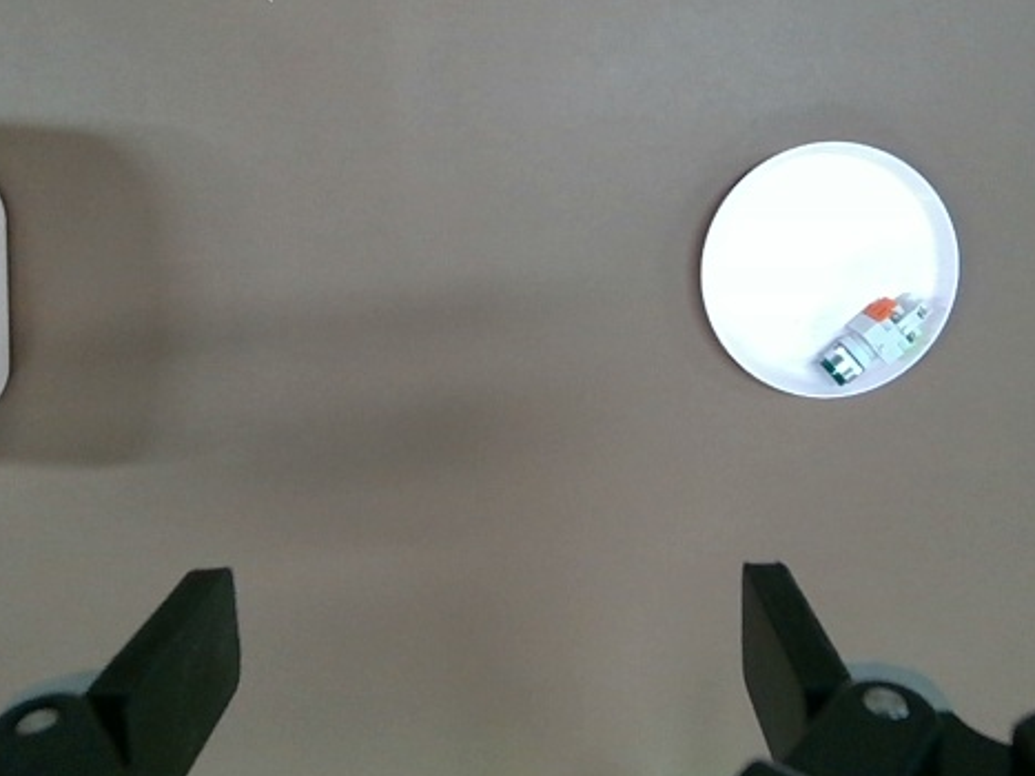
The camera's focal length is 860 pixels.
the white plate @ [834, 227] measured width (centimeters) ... 19
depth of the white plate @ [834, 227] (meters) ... 0.62
